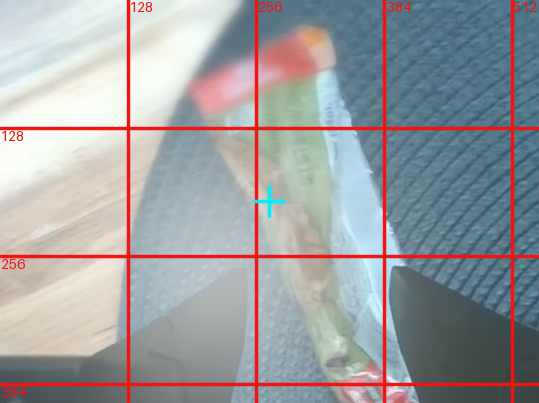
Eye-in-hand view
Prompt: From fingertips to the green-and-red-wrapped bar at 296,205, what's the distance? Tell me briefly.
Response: It measures 2.4 cm.

